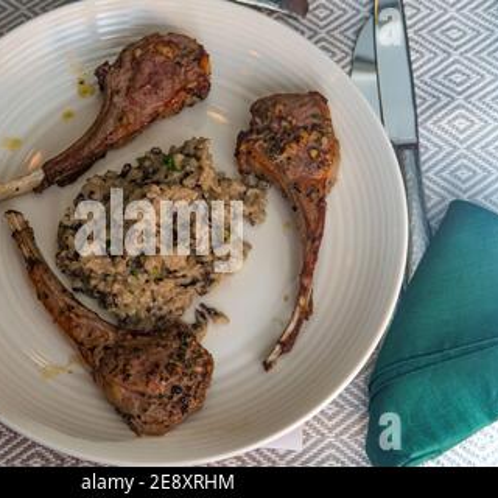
1. Planning a pinch grasp: is the mushroom risotto narrower than the 4 centimetres finger gap?
no
2. What's the camera depth reading for the mushroom risotto (centimetres)?
70.8 centimetres
